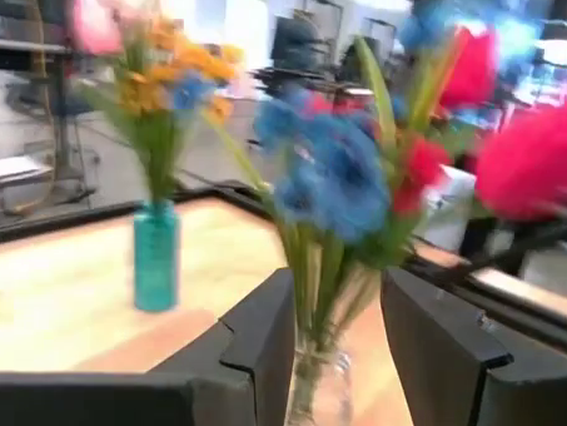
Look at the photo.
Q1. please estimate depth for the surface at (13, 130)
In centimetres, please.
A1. Approx. 287.2 cm.

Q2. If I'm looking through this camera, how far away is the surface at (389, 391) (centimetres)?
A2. Approx. 42.6 cm.

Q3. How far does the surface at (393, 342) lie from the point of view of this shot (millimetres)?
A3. Approx. 93 mm.

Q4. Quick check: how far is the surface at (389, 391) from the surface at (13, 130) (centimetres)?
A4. Approx. 324.6 cm.

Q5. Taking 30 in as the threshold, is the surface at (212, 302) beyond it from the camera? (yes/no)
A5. No.

